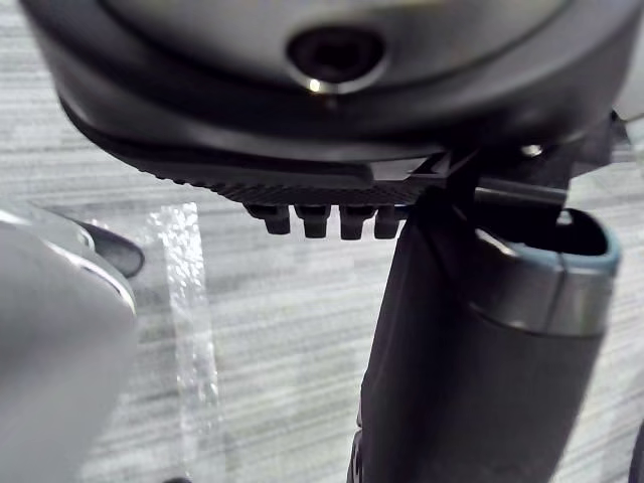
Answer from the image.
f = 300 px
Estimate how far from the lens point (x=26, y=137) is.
around 47.8 centimeters
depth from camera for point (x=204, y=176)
around 6.8 centimeters
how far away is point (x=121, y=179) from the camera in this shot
around 51.2 centimeters
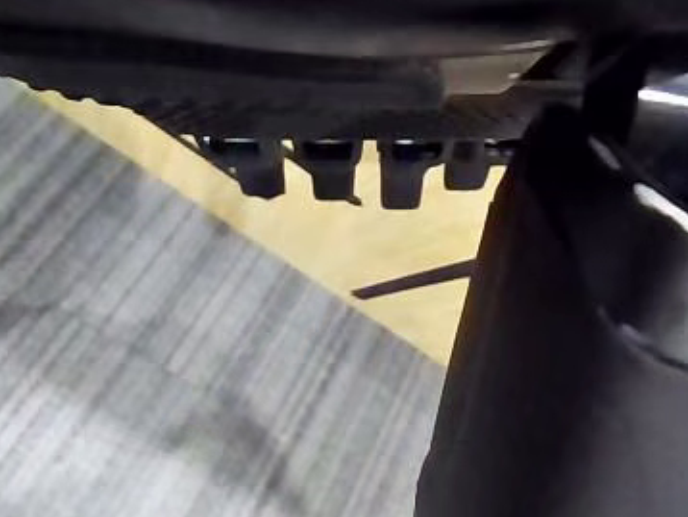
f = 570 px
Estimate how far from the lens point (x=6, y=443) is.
around 51.5 centimeters
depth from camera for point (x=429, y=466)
around 8.6 centimeters
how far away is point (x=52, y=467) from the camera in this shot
around 52.7 centimeters
